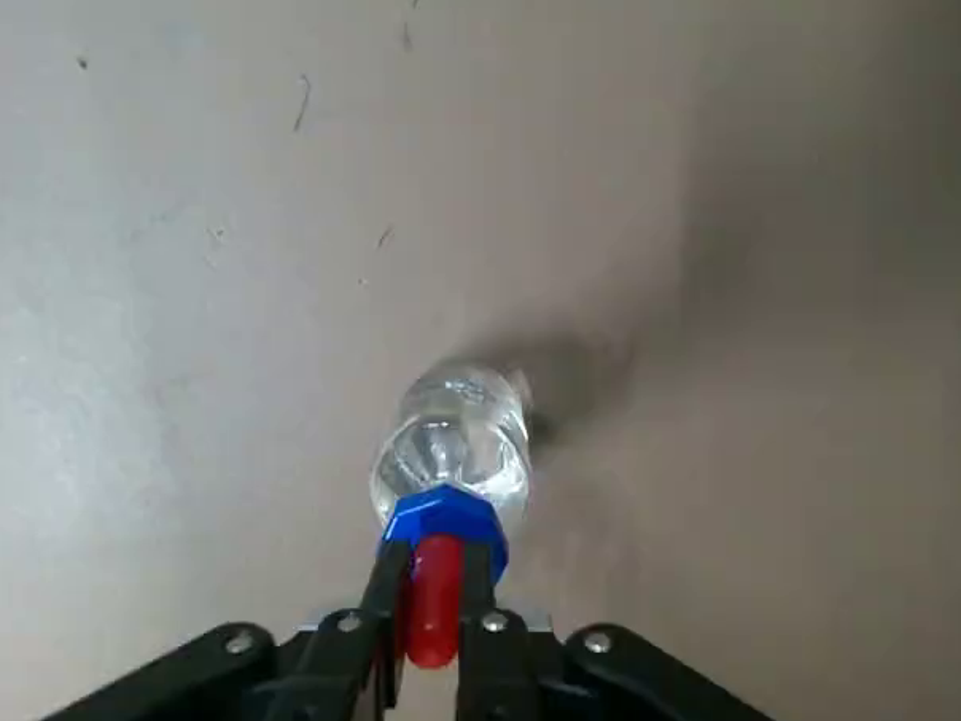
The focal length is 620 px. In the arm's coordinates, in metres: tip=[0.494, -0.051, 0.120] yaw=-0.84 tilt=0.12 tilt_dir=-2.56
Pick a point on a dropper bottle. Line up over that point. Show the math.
Dropper bottle: pixel (455, 441)
Spot straight below the gripper: (439, 571)
Offset right in the image ~ 0.001 m
Offset up in the image ~ 0.014 m
Image right, in the arm's axes = (cos(yaw), sin(yaw)) = (cos(-0.84), sin(-0.84)) = (0.667, -0.745)
Image up, in the arm's axes = (-sin(yaw), cos(yaw)) = (0.745, 0.667)
Move = offset right * image right + offset up * image up = 0.001 * (0.667, -0.745) + 0.014 * (0.745, 0.667) = (0.011, 0.009) m
New position = tip + move = (0.494, -0.051) + (0.011, 0.009) = (0.505, -0.042) m
Length of the move = sqrt(0.011**2 + 0.009**2) = 0.014 m
Already lined up (within 0.02 m)? 0.014 < 0.02, so yes
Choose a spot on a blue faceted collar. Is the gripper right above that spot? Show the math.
Blue faceted collar: pixel (447, 516)
Spot straight below the gripper: (439, 571)
Offset right in the image ~ 0.001 m
Offset up in the image ~ 0.010 m
Image right, in the arm's axes = (cos(yaw), sin(yaw)) = (cos(-0.84), sin(-0.84)) = (0.667, -0.745)
Image up, in the arm's axes = (-sin(yaw), cos(yaw)) = (0.745, 0.667)
Move = offset right * image right + offset up * image up = 0.001 * (0.667, -0.745) + 0.010 * (0.745, 0.667) = (0.008, 0.006) m
New position = tip + move = (0.494, -0.051) + (0.008, 0.006) = (0.502, -0.045) m
Length of the move = sqrt(0.008**2 + 0.006**2) = 0.010 m
Lined up (within 0.02 m)? 0.010 < 0.02, so yes
